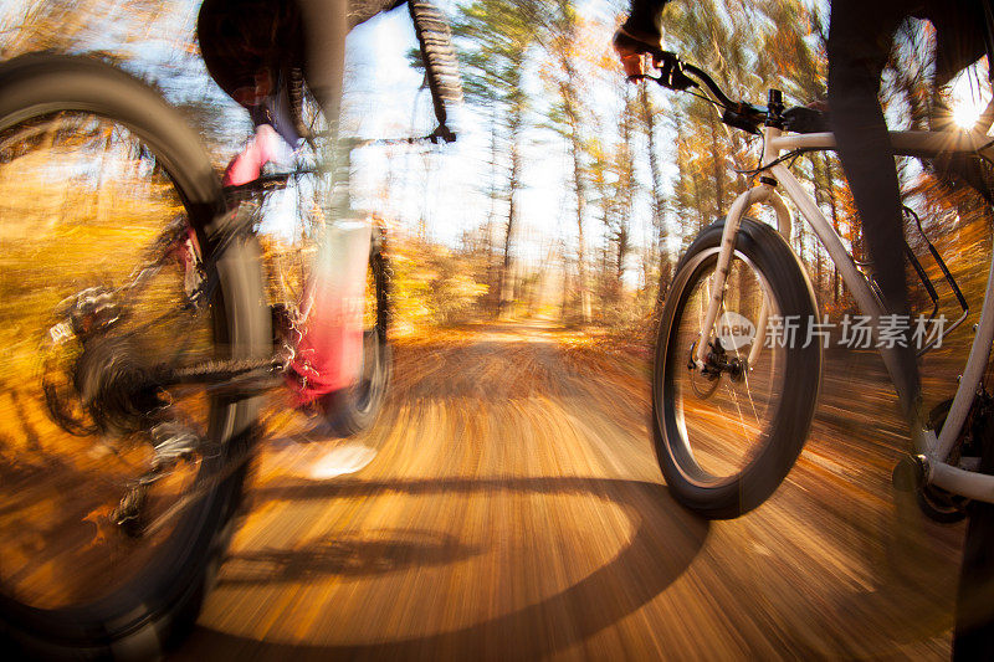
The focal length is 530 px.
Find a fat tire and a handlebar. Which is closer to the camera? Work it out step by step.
Fat tire: pixel (795, 375), depth ≈ 104.7 cm
Handlebar: pixel (731, 108), depth ≈ 134.9 cm
Compare the depths: 104.7 < 134.9
Closer to the camera: fat tire
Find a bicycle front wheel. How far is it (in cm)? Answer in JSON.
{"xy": [734, 380], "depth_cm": 145.7}
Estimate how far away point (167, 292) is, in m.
1.163
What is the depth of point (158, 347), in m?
1.118
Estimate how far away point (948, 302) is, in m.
1.118
